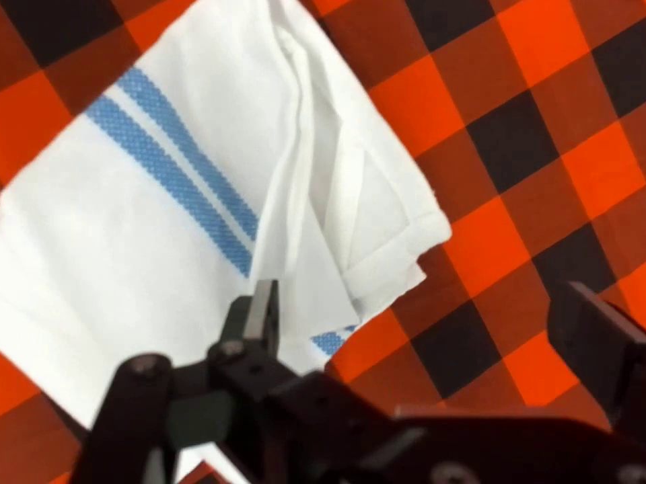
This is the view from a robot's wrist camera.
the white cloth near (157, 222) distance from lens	18.7 centimetres
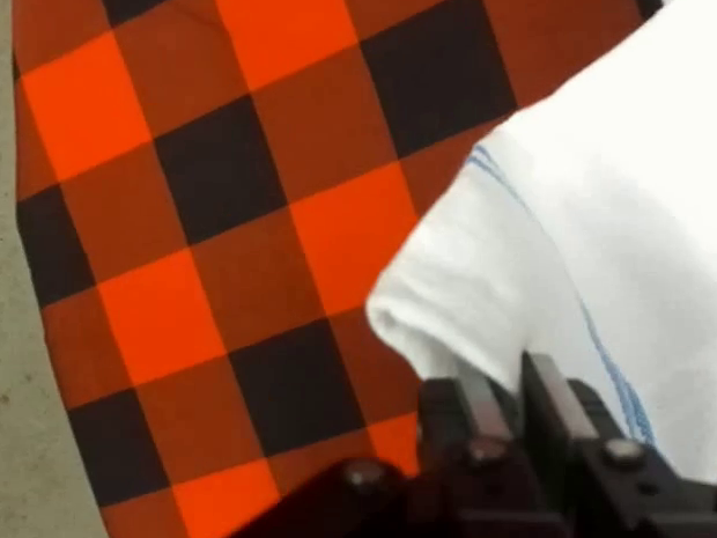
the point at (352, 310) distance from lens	28.7 centimetres
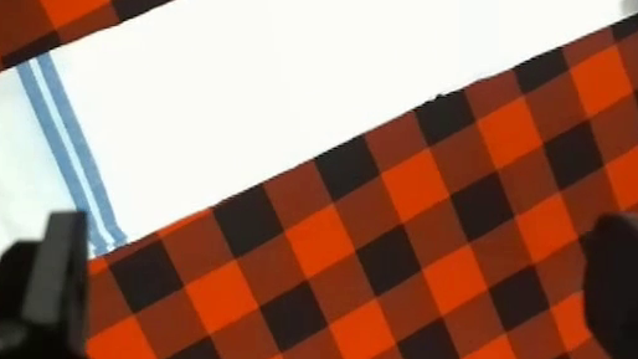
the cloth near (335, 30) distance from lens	62.8 centimetres
